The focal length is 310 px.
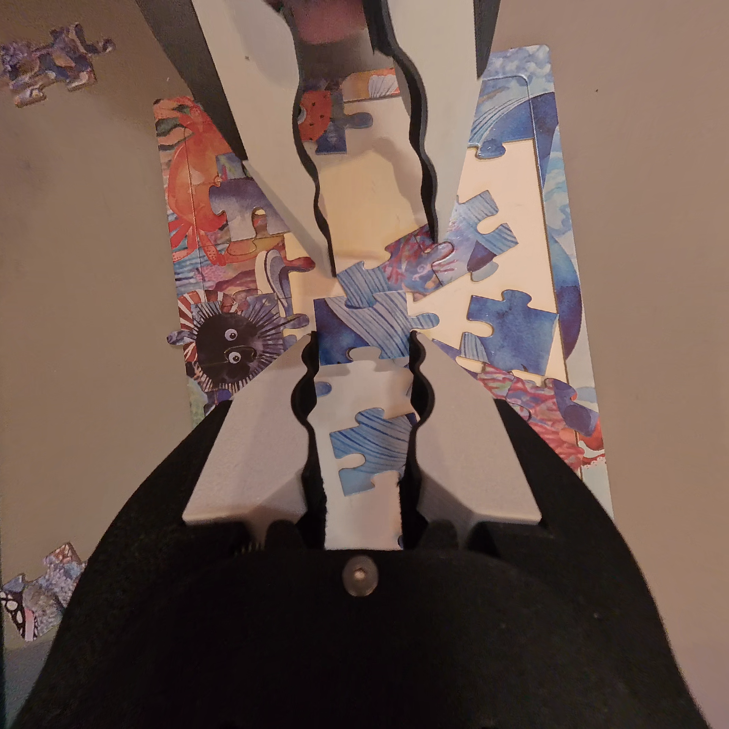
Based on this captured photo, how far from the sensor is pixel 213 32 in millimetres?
86

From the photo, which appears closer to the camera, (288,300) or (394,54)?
(394,54)

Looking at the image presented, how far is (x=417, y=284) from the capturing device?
0.545ft

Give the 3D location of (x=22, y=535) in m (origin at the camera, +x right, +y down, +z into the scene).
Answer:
(-0.187, 0.093, 0.167)

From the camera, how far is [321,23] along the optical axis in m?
0.122

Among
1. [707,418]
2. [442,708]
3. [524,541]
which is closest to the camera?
[442,708]

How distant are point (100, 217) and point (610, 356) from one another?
11.37 inches

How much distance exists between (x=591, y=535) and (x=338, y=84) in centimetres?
22.4

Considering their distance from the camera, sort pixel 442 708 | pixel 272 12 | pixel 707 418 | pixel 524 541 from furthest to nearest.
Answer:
pixel 707 418, pixel 272 12, pixel 524 541, pixel 442 708

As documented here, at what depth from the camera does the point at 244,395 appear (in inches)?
3.66

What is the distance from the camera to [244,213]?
167 mm

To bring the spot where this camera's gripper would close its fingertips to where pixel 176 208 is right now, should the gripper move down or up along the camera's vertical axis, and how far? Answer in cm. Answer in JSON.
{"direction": "up", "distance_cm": 7.1}

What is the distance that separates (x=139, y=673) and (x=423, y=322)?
0.153 m

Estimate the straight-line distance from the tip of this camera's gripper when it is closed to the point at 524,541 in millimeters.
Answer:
110

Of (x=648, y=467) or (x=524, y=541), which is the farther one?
(x=648, y=467)

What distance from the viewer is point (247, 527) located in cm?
6.2

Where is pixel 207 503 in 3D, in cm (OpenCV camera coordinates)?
(-3.3, 2.9, 6.4)

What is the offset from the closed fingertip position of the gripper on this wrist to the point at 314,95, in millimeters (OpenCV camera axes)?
(-28, -133, 16)

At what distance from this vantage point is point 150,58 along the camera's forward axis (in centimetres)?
17.0

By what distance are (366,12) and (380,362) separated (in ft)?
0.438

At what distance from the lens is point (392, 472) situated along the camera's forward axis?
16.4cm

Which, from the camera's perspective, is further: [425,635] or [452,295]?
[452,295]

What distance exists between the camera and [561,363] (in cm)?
16.4

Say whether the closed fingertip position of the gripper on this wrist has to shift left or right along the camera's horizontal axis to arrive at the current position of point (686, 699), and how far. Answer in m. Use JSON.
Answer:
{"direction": "right", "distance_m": 0.043}

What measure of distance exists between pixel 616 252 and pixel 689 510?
5.58 inches

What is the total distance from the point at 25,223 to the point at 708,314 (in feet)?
1.231

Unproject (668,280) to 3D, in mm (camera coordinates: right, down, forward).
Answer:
(162, -45, 163)
